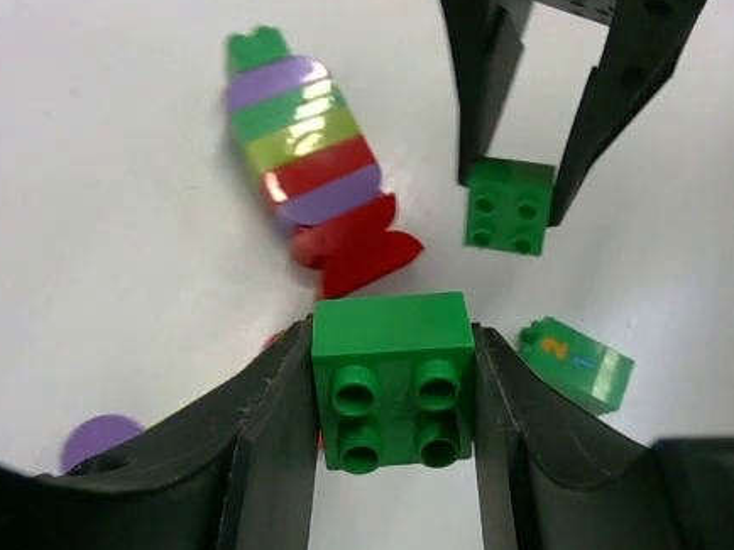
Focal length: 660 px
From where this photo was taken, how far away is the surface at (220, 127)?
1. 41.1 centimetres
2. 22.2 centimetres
1
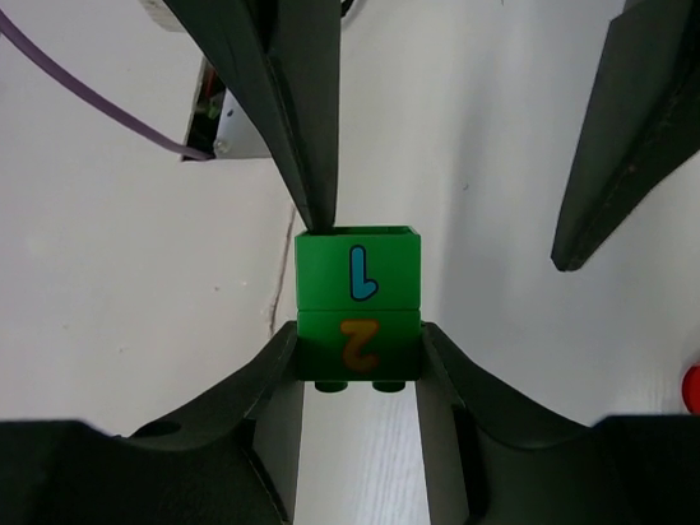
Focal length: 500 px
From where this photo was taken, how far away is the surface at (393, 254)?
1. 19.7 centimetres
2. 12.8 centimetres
2
